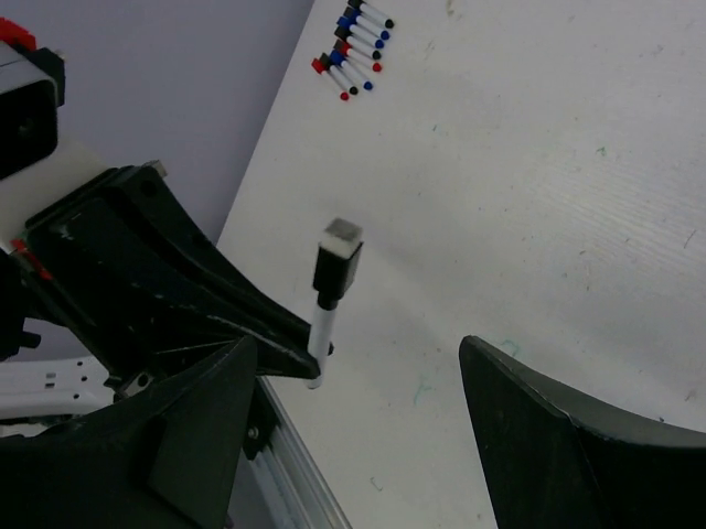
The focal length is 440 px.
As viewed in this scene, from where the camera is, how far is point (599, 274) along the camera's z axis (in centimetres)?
27.4

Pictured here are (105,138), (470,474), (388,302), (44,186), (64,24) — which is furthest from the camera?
(105,138)

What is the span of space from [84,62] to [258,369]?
570 mm

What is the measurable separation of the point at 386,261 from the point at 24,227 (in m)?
0.298

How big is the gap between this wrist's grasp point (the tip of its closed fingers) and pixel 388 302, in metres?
0.262

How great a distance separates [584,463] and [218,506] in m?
0.087

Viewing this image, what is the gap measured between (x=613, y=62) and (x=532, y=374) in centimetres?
28.2

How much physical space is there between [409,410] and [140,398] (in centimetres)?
30.6

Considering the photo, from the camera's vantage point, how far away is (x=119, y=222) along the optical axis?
0.593 feet

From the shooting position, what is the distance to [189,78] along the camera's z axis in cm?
63.2

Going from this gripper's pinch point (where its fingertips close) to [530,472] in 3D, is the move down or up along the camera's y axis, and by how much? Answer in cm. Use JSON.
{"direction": "down", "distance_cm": 2.4}

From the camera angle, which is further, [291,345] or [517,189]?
[517,189]

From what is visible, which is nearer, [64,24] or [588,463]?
[588,463]

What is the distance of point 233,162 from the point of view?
72.7cm

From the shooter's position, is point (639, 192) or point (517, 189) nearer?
point (639, 192)

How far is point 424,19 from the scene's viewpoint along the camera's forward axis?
0.444m

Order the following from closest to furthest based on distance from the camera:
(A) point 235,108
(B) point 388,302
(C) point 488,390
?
(C) point 488,390
(B) point 388,302
(A) point 235,108

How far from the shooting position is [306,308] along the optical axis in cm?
50.9

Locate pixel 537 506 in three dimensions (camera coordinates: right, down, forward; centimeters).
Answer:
(3.5, 4.6, 8.5)

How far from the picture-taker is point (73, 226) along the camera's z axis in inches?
6.53

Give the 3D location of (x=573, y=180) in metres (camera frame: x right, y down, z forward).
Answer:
(0.146, -0.063, 0.298)

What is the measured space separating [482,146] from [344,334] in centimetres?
22.5

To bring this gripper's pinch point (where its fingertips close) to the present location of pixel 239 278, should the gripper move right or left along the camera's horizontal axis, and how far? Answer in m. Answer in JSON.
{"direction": "left", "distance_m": 0.056}

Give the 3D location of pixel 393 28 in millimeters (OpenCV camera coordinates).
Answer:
(35, -272, 481)

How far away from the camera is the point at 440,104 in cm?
40.5

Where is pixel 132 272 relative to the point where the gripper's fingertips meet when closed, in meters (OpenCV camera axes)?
(-0.093, -0.017, 0.029)

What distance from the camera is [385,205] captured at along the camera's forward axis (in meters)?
0.437
